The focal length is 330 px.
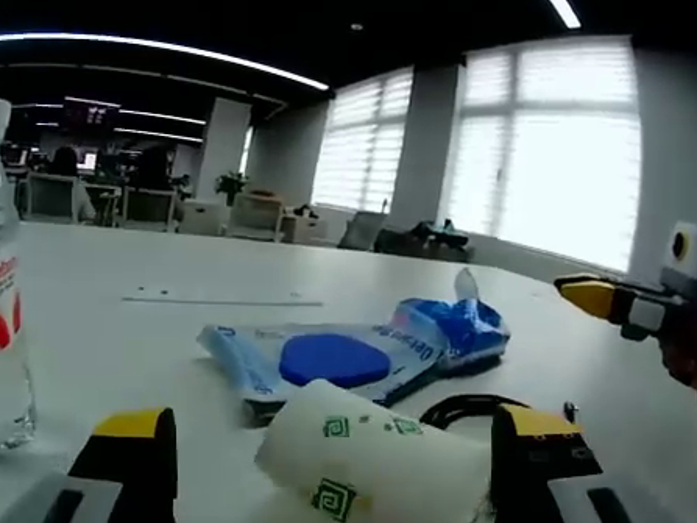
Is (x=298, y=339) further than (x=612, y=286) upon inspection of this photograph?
Yes

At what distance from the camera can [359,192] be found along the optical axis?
397.6cm

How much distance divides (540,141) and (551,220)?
63.1cm

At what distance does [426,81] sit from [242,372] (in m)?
3.63

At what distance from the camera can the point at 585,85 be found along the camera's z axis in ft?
5.64

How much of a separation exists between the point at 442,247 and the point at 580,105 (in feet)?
5.15

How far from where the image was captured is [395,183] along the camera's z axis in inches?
135.32

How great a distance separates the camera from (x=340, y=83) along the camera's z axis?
4.33 metres

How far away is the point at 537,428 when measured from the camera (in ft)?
0.27

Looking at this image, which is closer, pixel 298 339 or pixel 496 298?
pixel 298 339

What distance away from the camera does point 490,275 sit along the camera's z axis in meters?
1.32

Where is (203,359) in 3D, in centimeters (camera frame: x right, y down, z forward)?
(-12.6, 8.6, 26.0)

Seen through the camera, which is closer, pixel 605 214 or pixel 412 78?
pixel 605 214

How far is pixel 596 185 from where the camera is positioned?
5.664 ft

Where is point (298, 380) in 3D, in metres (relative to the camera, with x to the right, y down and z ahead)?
(-0.039, 0.093, 0.245)

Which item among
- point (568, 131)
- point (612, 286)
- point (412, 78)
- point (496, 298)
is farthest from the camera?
point (412, 78)

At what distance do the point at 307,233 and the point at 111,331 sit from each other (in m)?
3.21

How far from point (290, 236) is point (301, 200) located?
1.91 m

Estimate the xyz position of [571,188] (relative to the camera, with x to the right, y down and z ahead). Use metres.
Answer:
(1.567, -0.509, 1.890)

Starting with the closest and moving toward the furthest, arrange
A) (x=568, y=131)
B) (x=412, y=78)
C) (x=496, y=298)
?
1. (x=496, y=298)
2. (x=568, y=131)
3. (x=412, y=78)

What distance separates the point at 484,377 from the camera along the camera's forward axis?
1.077ft

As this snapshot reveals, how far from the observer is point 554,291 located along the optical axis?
1.25m

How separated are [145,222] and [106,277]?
2.36 m
